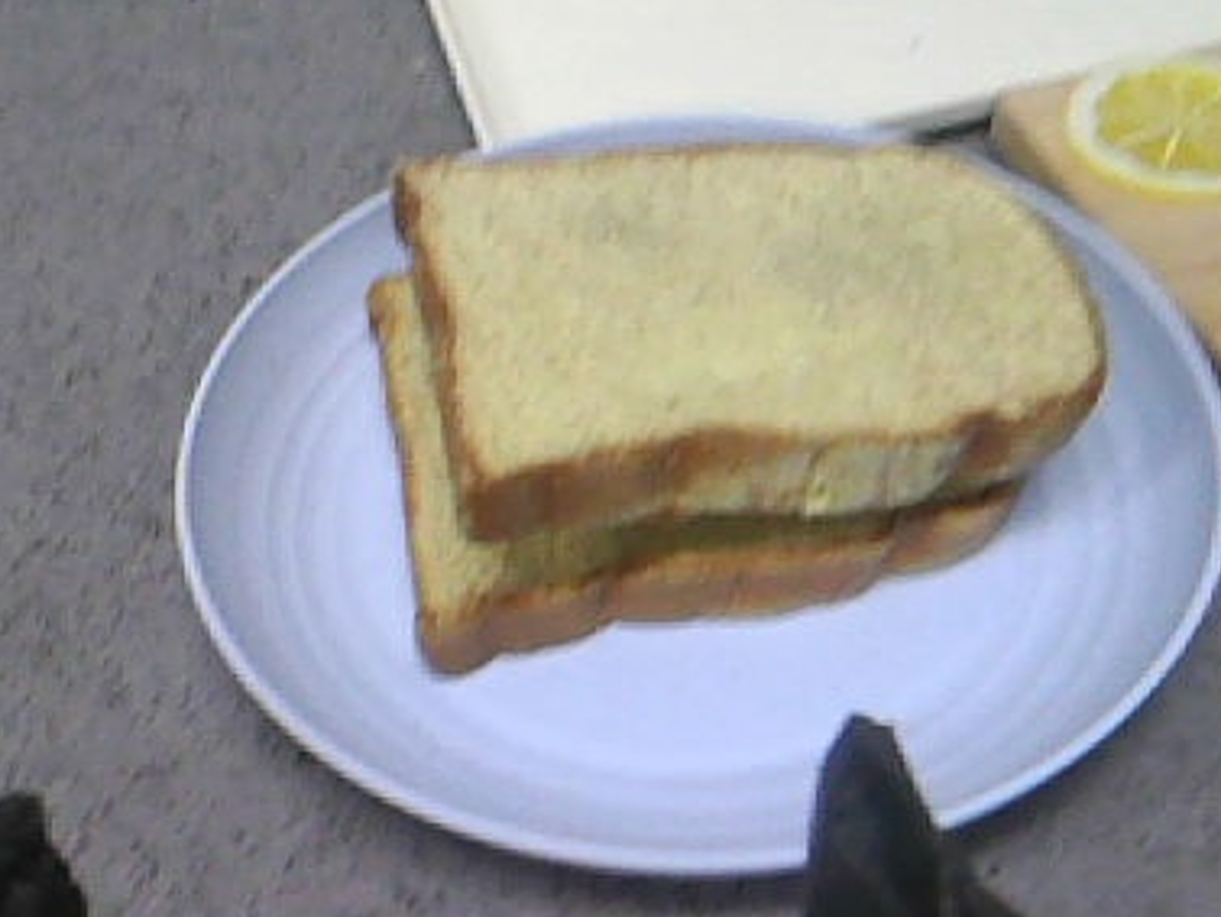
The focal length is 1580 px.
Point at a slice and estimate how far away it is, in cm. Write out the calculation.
Position in the image: (801, 328)
Edge pixels: (438, 349), (1094, 305)
Span in the image = √((1094 − 438)² + (349 − 305)²) = 657 px
Actual span ≈ 13.8 cm
Distance from the camera = focal length × actual span ÷ span in the image = 1580 × 13.8 ÷ 657 = 33.2 cm
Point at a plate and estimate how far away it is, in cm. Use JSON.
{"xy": [642, 746], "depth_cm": 33.1}
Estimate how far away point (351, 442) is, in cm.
39.0
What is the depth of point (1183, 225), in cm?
39.0
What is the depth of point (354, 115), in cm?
48.8
